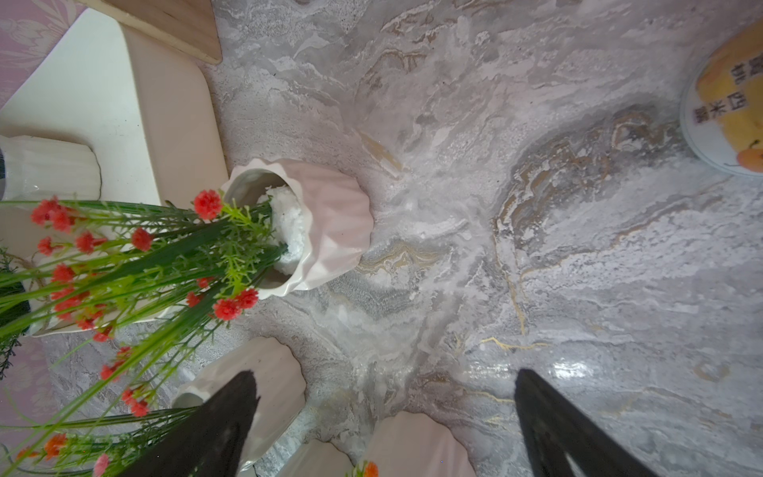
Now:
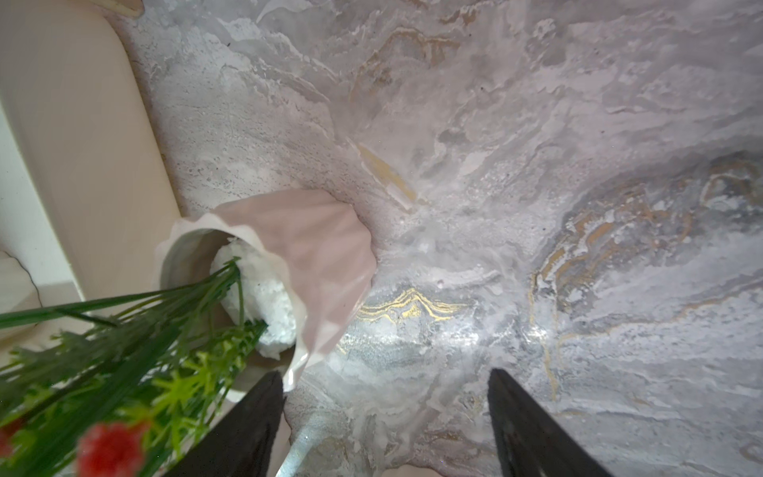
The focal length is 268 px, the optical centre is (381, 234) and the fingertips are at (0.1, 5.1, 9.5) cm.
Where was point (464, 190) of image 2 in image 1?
[436, 157]
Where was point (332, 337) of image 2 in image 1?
[332, 253]
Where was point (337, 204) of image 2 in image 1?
[344, 174]
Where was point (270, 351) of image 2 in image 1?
[288, 269]
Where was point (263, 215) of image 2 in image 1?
[289, 163]
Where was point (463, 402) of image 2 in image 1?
[447, 342]
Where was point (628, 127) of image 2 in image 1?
[549, 97]
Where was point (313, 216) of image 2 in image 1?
[325, 173]
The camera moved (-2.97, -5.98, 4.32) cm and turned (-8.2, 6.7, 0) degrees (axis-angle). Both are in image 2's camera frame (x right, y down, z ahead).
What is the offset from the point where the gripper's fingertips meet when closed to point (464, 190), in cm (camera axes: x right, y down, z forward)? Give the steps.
Match in image 1: (436, 157)
Lens distortion: small
Without the rotation = (436, 157) rotated by (8.2, -6.7, 0) degrees = (406, 115)
Shift in y = 115 - 190 = -75 px
Pixels from centre = 115 - 234 = -119 px
Depth = (focal length * move down - pixels from centre * move ahead) / shift = (268 * (-5.98) - (-119) * 4.32) / (-75) = (-1602.64 - (-514.08)) / (-75) = -1088.56 / (-75) = 14.5 cm
Right of the camera ~ 4.5 cm
Down from the camera ~ -2.2 cm
From the fingertips = (right, down, depth) - fingertips = (4.5, -2.2, 14.5) - (0.1, 5.1, 9.5) = (4.4, -7.3, 5.0) cm
Between the fingers? no
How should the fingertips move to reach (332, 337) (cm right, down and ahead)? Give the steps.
Match in image 1: (332, 253)
Lens distortion: small
Without the rotation = (332, 253) rotated by (8.2, -6.7, 0) degrees = (299, 215)
Shift in y = 215 - 337 = -122 px
Pixels from centre = 215 - 234 = -19 px
Depth = (focal length * move down - pixels from centre * move ahead) / shift = (268 * (-5.98) - (-19) * 4.32) / (-122) = (-1602.64 - (-82.08)) / (-122) = -1520.56 / (-122) = 12.5 cm
Right of the camera ~ -2.3 cm
Down from the camera ~ 4.5 cm
From the fingertips = (right, down, depth) - fingertips = (-2.3, 4.5, 12.5) - (0.1, 5.1, 9.5) = (-2.4, -0.6, 3.0) cm
Between the fingers? no
